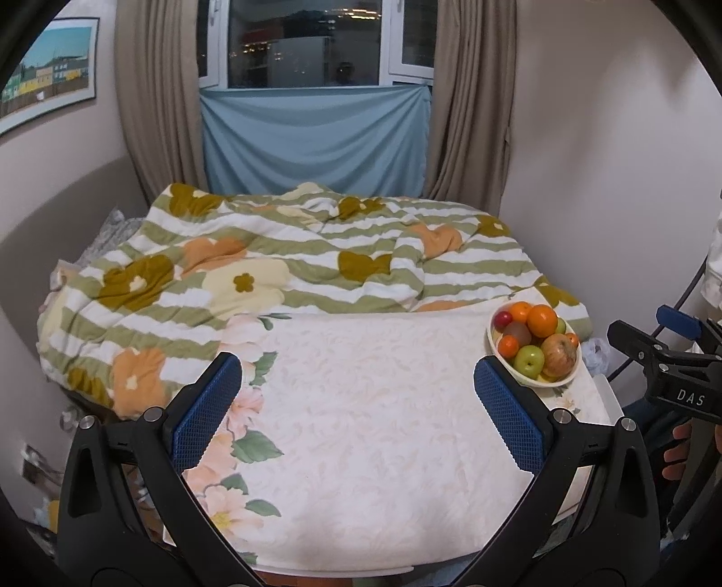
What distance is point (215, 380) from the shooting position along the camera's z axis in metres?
0.09

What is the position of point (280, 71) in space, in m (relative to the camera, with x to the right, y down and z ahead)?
(-0.430, -1.120, 1.164)

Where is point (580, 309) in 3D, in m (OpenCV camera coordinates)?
(0.644, 0.097, 0.618)

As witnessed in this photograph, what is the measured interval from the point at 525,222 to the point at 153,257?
1643 millimetres

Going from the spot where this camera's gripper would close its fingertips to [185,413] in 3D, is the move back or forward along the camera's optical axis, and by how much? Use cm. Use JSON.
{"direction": "back", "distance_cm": 6.5}

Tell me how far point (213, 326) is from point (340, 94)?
50.88 inches

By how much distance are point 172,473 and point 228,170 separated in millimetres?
1717

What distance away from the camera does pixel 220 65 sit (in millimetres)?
1054

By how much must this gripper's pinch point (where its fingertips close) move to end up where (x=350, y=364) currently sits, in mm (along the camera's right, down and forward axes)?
(-13, 99, 279)

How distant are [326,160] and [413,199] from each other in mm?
547

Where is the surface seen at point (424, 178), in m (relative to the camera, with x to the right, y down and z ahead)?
(0.388, -0.586, 1.557)

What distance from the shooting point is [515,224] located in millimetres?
1291

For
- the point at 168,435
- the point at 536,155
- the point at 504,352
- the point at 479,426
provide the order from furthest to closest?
the point at 536,155
the point at 504,352
the point at 479,426
the point at 168,435

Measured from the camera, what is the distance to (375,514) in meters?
0.23

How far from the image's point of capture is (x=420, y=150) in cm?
148.5

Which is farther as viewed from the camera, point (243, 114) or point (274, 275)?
point (243, 114)

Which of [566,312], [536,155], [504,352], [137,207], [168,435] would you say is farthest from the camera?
[137,207]

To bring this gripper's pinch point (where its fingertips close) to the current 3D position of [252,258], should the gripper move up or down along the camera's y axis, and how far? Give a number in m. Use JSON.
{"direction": "up", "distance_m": 0.096}

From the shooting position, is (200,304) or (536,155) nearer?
(200,304)

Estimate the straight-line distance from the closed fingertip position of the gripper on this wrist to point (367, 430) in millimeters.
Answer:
254

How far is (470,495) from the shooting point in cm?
24.1

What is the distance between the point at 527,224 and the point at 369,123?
3.270 ft

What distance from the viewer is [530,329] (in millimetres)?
400

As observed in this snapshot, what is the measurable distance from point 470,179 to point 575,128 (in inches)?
29.78

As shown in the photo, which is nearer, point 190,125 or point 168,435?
point 168,435

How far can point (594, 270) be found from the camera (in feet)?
2.50

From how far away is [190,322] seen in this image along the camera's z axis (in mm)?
689
